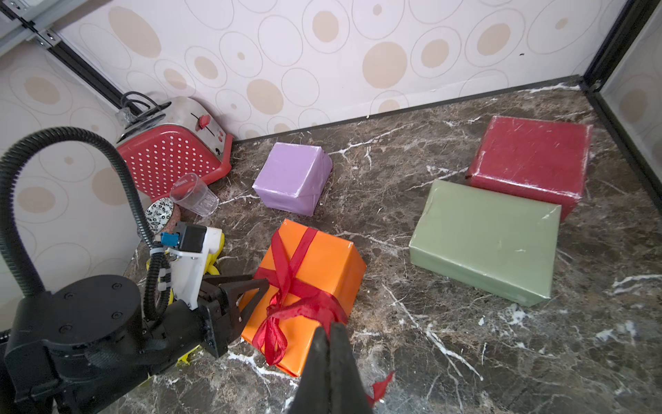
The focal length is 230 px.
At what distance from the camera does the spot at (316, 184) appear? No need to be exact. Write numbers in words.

Fifty-two centimetres

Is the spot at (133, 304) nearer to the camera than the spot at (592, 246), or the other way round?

The spot at (133, 304)

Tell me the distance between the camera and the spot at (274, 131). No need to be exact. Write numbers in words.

Seventy-six centimetres

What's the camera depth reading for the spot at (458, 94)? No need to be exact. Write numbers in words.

Fifty-eight centimetres

